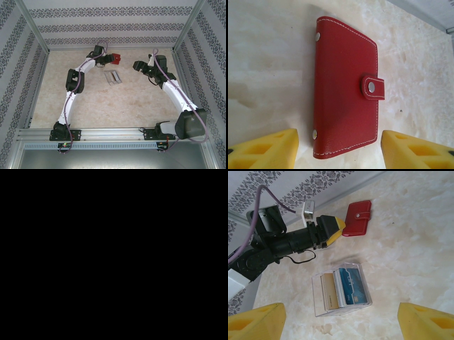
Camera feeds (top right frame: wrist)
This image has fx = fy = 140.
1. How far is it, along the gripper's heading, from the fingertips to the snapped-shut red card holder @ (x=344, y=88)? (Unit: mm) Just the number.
30
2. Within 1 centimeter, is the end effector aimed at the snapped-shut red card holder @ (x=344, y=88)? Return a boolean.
false
